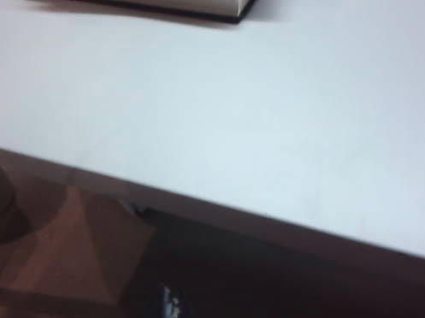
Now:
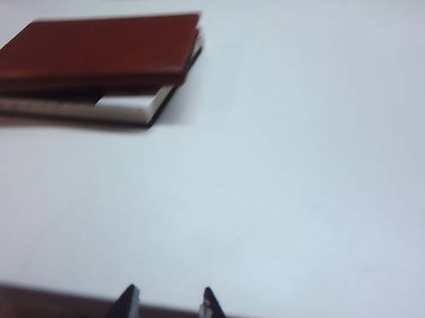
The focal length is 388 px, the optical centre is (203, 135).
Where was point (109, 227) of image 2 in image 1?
[196, 127]
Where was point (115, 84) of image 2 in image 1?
out of view
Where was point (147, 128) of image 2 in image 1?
[236, 23]
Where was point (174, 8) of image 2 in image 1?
out of view
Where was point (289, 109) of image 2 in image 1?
[413, 11]
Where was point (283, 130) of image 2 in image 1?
[405, 34]
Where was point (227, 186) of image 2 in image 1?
[334, 95]
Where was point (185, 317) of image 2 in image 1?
[284, 232]
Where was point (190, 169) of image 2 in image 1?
[287, 72]
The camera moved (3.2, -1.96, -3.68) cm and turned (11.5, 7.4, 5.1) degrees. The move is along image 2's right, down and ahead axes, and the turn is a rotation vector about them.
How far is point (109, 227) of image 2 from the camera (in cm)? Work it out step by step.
In image 1: (196, 127)
Lens distortion: small
Without the rotation = (196, 127) rotated by (-11.5, -7.4, -5.1) degrees = (148, 209)
Shift in x = 148 − 109 = 39 px
Pixels from centre = 148 − 203 = -55 px
Depth = (focal length × move right − pixels from centre × move ahead) ÷ shift = (388 × 3.2 − (-55) × (-3.68)) ÷ 39 = (1241.6 − 202.4) ÷ 39 = 1039.2 ÷ 39 = 26.6 cm
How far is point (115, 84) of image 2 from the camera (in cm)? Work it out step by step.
In image 1: out of view, so can't triangulate
Depth by eye ≈ 37.3 cm
